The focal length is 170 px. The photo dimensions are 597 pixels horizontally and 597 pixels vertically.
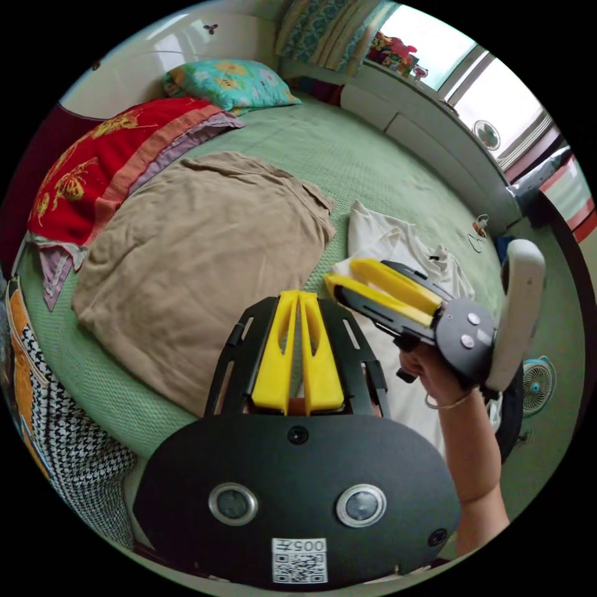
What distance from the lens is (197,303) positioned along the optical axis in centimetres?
17.8

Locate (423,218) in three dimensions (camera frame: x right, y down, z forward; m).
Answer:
(0.399, -0.272, 0.451)

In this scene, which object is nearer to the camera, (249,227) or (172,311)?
(172,311)

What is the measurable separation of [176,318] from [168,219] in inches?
5.18

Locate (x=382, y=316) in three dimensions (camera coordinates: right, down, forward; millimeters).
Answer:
(68, 13, 137)

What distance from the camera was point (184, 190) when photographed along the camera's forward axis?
0.625ft

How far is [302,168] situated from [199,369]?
45.2 cm

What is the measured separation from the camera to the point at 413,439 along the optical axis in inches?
1.65

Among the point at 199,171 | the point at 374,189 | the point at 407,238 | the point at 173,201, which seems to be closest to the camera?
the point at 173,201

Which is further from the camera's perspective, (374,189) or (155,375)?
(374,189)

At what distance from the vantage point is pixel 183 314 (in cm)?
17.1

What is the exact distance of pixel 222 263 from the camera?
195 mm

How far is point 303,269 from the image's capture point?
24.1 centimetres

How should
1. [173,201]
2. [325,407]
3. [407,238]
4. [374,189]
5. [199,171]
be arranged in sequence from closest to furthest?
[325,407]
[173,201]
[199,171]
[407,238]
[374,189]

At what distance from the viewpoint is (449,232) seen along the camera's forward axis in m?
0.516

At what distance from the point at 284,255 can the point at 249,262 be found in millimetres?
49

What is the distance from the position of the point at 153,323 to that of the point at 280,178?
11.69 inches

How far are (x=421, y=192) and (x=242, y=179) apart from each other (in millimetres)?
731

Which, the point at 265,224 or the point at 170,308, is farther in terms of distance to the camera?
the point at 265,224

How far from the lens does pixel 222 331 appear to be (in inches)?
7.24

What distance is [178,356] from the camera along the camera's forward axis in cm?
16.7

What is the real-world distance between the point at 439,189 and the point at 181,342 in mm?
1317

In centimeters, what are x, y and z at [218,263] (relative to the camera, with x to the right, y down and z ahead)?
(-10.1, -4.6, 19.4)
